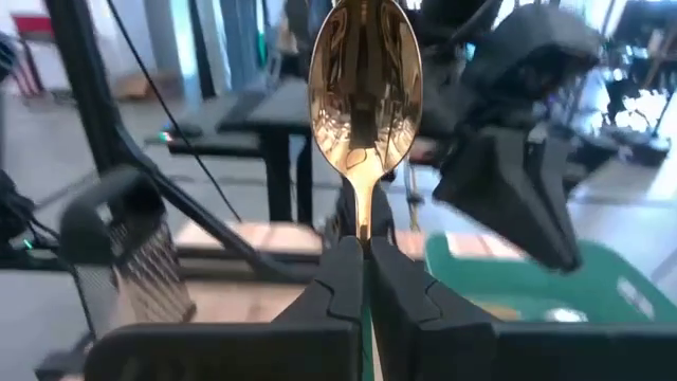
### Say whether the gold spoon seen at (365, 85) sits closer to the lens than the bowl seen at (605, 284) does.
yes

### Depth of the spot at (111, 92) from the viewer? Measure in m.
It's 0.46 m away.

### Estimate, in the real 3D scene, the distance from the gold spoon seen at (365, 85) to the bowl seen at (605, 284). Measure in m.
It's about 0.56 m.

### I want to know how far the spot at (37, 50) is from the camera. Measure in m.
It's roughly 4.63 m from the lens.

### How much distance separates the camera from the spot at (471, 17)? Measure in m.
About 0.23 m.

